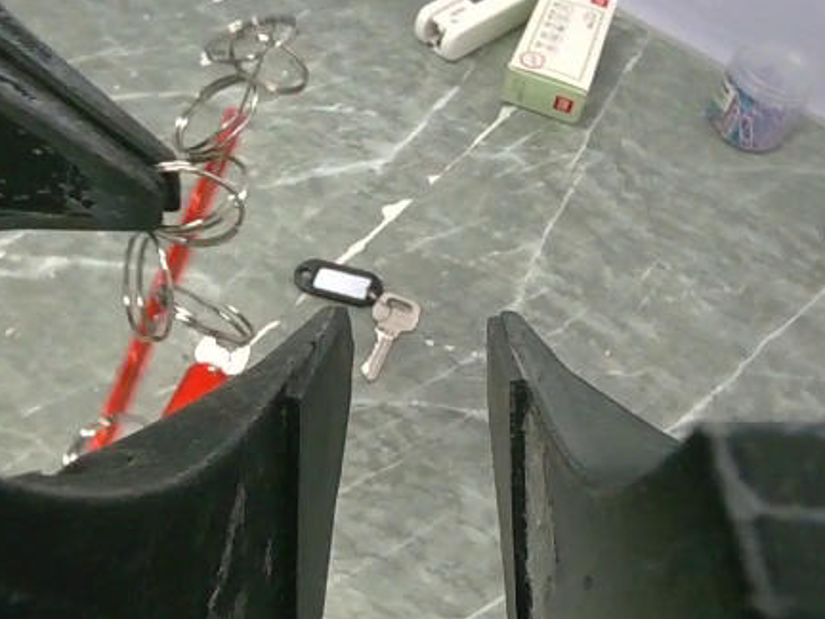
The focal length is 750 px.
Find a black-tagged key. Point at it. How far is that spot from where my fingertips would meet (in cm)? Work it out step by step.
Where the fingertips would meet: at (432, 318), depth: about 14.9 cm
Black-tagged key: at (333, 281), depth: about 41.1 cm
Forward = object depth - fingertip depth = 41.1 - 14.9 = 26.2 cm
Right of the fingertips: about -5.9 cm
Down from the fingertips: about 1.0 cm
Straight-line distance = sqrt(forward^2 + right^2 + down^2) = sqrt(26.2^2 + (-5.9)^2 + 1.0^2) = 26.9 cm
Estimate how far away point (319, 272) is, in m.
0.414
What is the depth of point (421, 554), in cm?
33.2
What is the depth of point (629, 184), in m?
0.492
